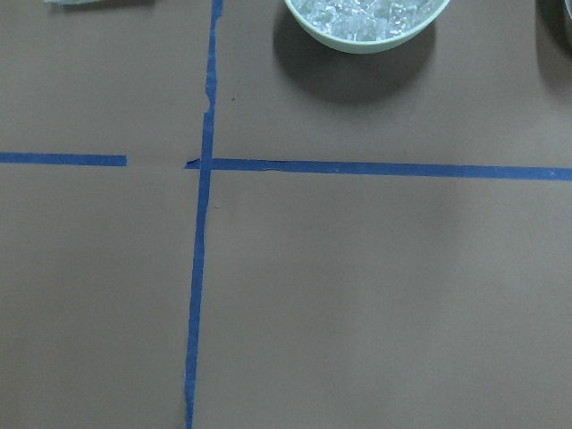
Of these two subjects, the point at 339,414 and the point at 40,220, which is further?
the point at 40,220

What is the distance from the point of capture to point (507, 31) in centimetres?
33.9

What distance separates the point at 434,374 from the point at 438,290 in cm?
6.6

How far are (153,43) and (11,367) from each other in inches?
12.42

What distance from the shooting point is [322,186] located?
13.65 inches

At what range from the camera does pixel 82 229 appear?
0.37 m

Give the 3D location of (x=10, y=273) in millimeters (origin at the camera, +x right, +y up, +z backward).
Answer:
(-249, -55, -370)

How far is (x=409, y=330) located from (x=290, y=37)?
26.5cm

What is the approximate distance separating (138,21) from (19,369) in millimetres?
329

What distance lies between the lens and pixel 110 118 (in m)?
0.37

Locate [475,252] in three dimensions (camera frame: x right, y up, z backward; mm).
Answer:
(151, -32, -331)

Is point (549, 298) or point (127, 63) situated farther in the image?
point (127, 63)

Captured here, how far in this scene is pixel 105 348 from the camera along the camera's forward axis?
357 mm

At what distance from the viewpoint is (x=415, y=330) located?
332mm

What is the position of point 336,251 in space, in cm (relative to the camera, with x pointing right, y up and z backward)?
(4.1, -3.2, -34.2)

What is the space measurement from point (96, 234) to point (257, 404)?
0.661 feet

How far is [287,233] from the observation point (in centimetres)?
34.7

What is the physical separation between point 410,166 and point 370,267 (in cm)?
8.9

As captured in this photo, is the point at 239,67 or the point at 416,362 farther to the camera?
the point at 239,67

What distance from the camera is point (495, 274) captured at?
32.8 cm

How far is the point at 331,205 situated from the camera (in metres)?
0.34
